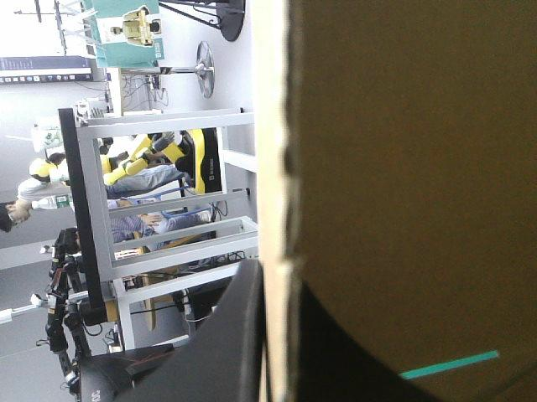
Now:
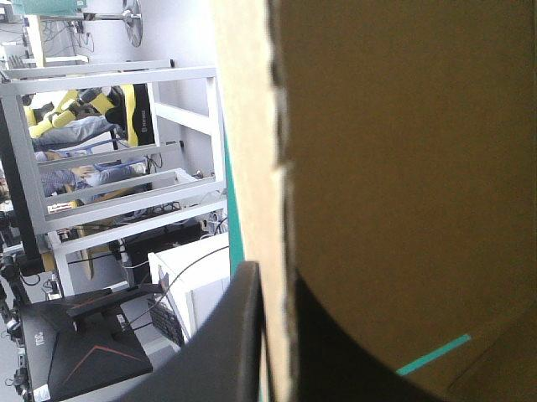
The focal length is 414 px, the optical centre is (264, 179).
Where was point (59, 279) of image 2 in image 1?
[121, 330]
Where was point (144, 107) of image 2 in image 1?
[213, 155]
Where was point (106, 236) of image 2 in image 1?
[171, 286]
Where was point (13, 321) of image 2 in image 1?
[72, 374]
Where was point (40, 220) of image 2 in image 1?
[107, 267]
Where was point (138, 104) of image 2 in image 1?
[206, 152]
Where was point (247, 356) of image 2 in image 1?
on the gripper
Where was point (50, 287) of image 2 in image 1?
[112, 338]
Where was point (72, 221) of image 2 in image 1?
[138, 268]
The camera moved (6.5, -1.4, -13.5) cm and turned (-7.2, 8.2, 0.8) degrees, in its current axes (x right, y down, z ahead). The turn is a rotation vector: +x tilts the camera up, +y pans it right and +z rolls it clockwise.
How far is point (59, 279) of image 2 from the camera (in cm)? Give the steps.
Same point in image 1: (121, 330)
Lens distortion: small
With the camera's turn undone = (121, 330) rotated by (7.2, -8.2, -0.8) degrees = (60, 283)
Parallax in y = 283 - 279 = 4 px, too small to triangulate
Depth ≈ 184.3 cm
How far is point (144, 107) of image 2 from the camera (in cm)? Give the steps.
Same point in image 1: (213, 155)
Lens distortion: small
With the camera's turn undone = (213, 155) rotated by (7.2, -8.2, -0.8) degrees = (149, 102)
Parallax in x = 149 - 144 = 5 px, too small to triangulate
Depth ≈ 315.4 cm
